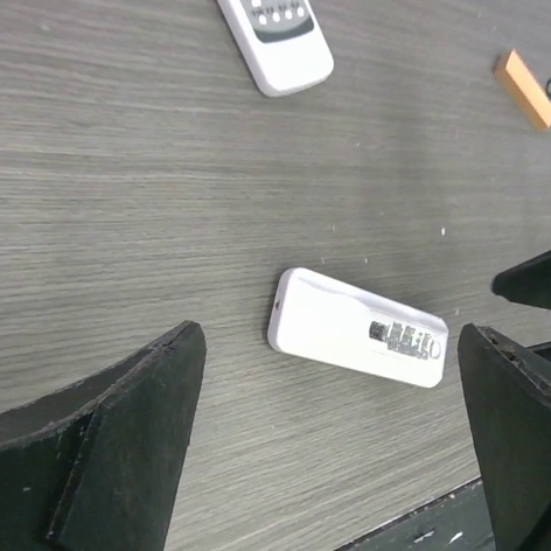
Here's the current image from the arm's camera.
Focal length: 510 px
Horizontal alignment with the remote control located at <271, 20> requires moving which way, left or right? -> left
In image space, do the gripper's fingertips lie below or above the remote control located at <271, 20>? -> below
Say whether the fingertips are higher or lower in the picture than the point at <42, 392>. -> higher
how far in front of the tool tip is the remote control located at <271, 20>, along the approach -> 21.3 centimetres
